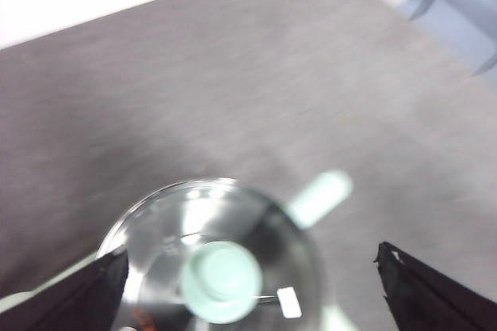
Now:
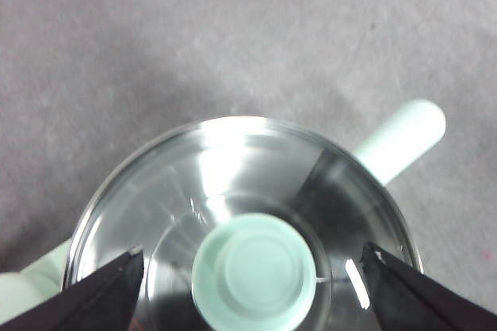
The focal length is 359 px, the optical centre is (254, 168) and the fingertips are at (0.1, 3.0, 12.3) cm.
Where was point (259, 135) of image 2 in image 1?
[225, 192]
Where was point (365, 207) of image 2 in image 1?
[292, 245]
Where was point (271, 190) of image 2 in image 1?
[230, 232]
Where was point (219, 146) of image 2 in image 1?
[197, 198]
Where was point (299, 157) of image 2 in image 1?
[250, 210]
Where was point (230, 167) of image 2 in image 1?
[204, 214]
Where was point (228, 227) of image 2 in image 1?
[205, 248]
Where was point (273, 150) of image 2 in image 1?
[233, 203]
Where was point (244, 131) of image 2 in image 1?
[215, 188]
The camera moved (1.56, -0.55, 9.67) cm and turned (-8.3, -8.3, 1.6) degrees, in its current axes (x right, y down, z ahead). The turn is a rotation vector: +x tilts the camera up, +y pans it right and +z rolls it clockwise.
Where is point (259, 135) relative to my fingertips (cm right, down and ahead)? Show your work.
Same point in image 1: (225, 192)
Lens distortion: small
Without the rotation = (225, 192) rotated by (8.3, 8.3, -1.6) degrees = (277, 140)
Shift in x = 277 - 259 = 18 px
Pixels from centre = 277 - 254 = 23 px
Depth = (focal length * move right - pixels from centre * move ahead) / shift = (359 * 1.56 - 23 * 9.67) / 18 = (560.04 - 222.41) / 18 = 337.63 / 18 = 18.8 cm
Right of the camera = (x - centre x) * depth / focal length = (259 - 254) * 18.8 / 359 = 0.3 cm
Down from the camera = (y - centre y) * depth / focal length = (135 - 168) * 18.8 / 359 = -1.7 cm
Offset = (right, down, depth) - fingertips = (0.3, -1.7, 18.8) - (0.1, 3.0, 12.3) = (0.2, -4.7, 6.5) cm
Would the fingertips close on that exact spot? no
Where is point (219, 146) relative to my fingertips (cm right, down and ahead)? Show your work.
Same point in image 1: (197, 198)
Lens distortion: small
Without the rotation = (197, 198) rotated by (8.3, 8.3, -1.6) degrees = (250, 147)
Shift in x = 250 - 219 = 31 px
Pixels from centre = 250 - 254 = -4 px
Depth = (focal length * move right - pixels from centre * move ahead) / shift = (359 * 1.56 - (-4) * 9.67) / 31 = (560.04 - (-38.68)) / 31 = 598.72 / 31 = 19.3 cm
Right of the camera = (x - centre x) * depth / focal length = (219 - 254) * 19.3 / 359 = -1.9 cm
Down from the camera = (y - centre y) * depth / focal length = (146 - 168) * 19.3 / 359 = -1.2 cm
Offset = (right, down, depth) - fingertips = (-1.9, -1.2, 19.3) - (0.1, 3.0, 12.3) = (-2.0, -4.2, 7.0) cm
Would the fingertips close on that exact spot? no
